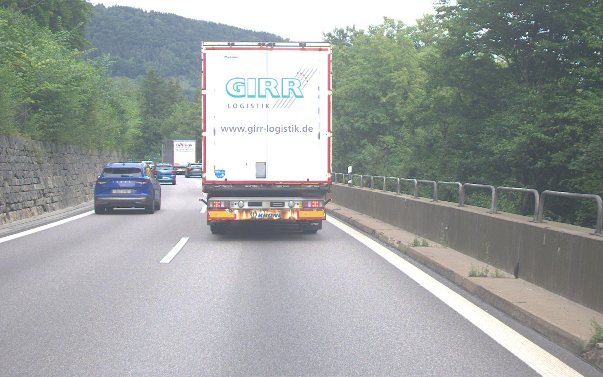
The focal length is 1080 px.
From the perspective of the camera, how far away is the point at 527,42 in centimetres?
3254

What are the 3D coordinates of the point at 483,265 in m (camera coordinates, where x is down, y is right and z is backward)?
(1.16, 2.67, -15.64)

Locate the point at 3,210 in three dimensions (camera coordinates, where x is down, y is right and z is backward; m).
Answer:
(0.59, -7.00, -25.41)

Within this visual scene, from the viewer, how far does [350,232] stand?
24629mm

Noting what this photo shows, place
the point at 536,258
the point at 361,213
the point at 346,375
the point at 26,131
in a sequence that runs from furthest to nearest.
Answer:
1. the point at 361,213
2. the point at 26,131
3. the point at 536,258
4. the point at 346,375

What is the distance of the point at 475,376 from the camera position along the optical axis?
7967mm

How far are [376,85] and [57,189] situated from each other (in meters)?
34.6

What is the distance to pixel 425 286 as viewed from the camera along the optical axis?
13.9 metres

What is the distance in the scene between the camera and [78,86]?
117 feet

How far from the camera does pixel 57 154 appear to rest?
115 ft

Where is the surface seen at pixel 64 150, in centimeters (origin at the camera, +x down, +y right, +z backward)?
(-118, -809, -3707)

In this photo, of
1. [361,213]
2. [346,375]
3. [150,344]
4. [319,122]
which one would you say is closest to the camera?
[346,375]

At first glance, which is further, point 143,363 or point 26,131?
point 26,131

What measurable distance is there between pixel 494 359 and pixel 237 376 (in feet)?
7.24

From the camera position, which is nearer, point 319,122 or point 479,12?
point 319,122

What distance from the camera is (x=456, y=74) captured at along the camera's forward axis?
134ft

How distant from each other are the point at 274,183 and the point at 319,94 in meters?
1.88

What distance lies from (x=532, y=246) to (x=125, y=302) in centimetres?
506

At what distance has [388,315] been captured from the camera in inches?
442

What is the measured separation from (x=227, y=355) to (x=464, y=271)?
21.3ft

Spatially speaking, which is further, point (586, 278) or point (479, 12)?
point (479, 12)

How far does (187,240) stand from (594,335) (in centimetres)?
1378

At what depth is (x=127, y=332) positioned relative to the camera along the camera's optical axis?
32.5 ft
